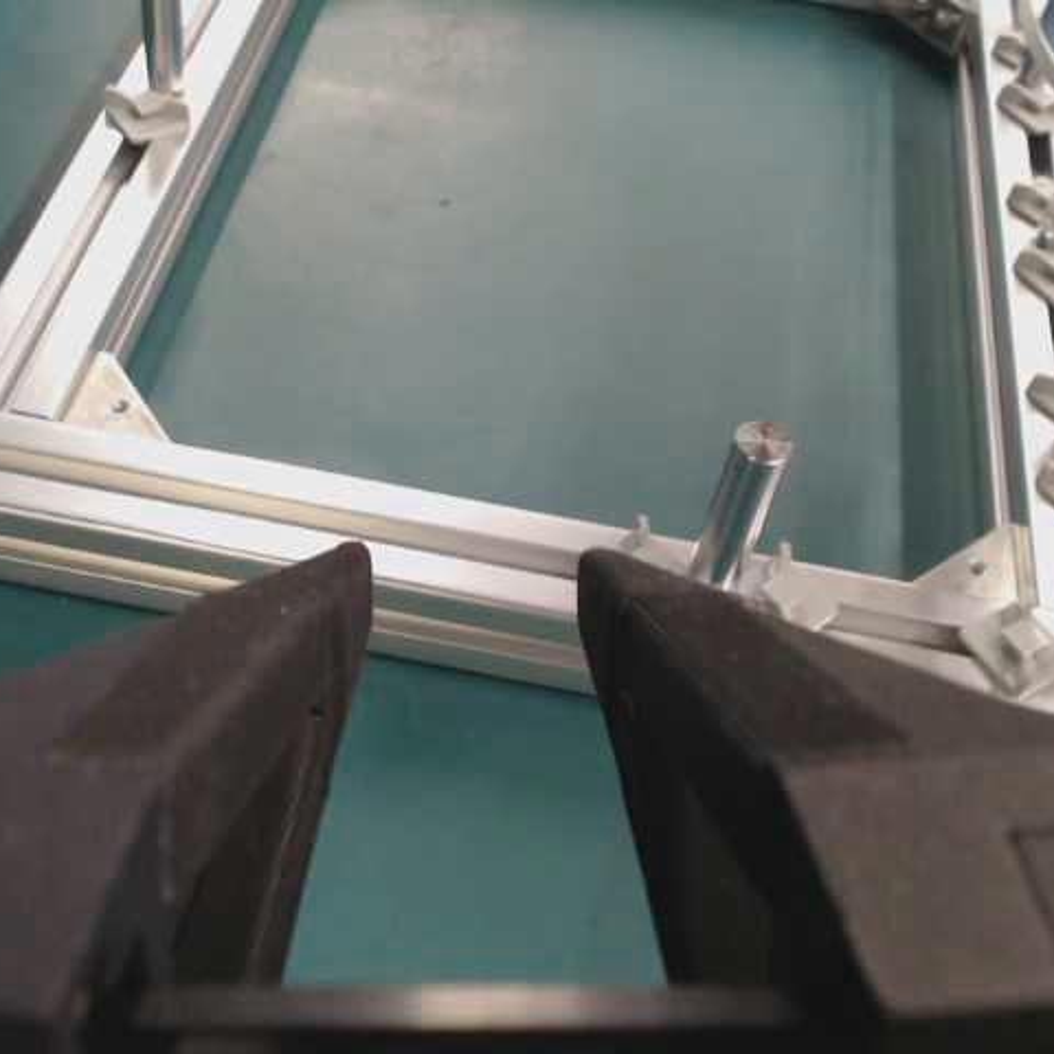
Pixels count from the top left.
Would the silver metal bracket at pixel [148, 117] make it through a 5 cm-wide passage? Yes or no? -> Yes
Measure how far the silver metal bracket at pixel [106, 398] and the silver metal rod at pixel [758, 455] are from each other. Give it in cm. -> 17.3
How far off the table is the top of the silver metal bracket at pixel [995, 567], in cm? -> 2.0
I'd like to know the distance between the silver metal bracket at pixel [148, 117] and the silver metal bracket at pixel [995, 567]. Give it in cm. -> 27.2
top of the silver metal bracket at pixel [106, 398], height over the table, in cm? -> 2.2
